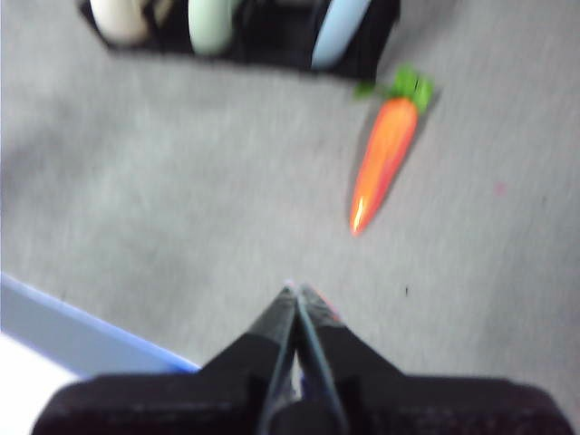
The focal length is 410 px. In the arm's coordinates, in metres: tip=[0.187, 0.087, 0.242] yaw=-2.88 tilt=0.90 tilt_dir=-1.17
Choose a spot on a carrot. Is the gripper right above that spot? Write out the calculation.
Carrot: at (410, 94)
Where the gripper would land: (345, 387)
Gap right in the image ≈ 0.083 m
Gap up in the image ≈ 0.268 m
Image right, in the arm's axes = (cos(yaw), sin(yaw)) = (cos(-2.88), sin(-2.88)) = (-0.966, -0.259)
Image up, in the arm's axes = (-sin(yaw), cos(yaw)) = (0.259, -0.966)
Move = gap right × image right + gap up × image up = 0.083 × (-0.966, -0.259) + 0.268 × (0.259, -0.966) = (-0.011, -0.280) m
Goal = tip + move = (0.187, 0.087) + (-0.011, -0.280) = (0.176, -0.193) m
Length of the move = √((-0.011)² + (-0.280)²) = 0.280 m
Lined up (within 0.02 m)? 0.280 ≥ 0.02, so no
